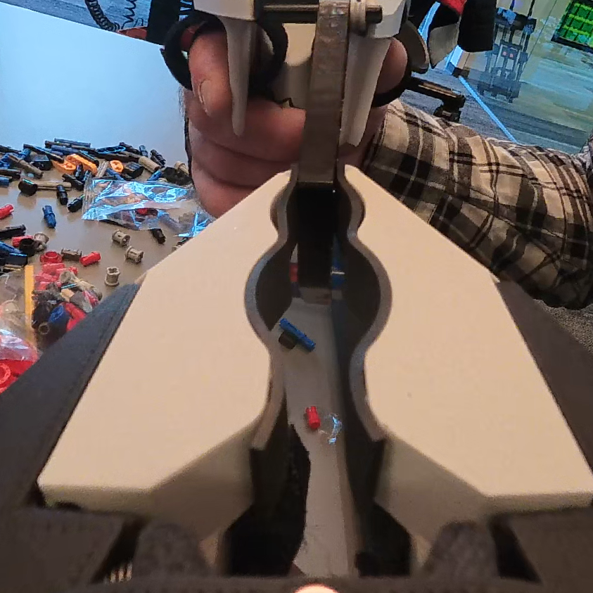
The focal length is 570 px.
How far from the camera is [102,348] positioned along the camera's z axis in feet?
0.279

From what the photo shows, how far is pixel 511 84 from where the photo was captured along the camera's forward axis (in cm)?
399.0

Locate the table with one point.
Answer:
[55, 68]

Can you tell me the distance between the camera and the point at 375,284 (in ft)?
0.317

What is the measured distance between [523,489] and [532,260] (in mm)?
344

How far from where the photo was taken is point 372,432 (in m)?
0.072

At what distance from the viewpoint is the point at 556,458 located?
6.8cm

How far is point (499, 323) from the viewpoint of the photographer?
8.6cm

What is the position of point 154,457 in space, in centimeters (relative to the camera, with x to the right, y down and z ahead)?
(-1.7, 1.9, 7.1)

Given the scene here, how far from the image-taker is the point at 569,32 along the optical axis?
3669 millimetres

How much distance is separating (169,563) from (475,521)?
3.2 cm

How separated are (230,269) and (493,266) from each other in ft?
1.062

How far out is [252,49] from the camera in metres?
0.183

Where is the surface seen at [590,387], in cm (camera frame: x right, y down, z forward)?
(4.0, 1.2, 7.6)
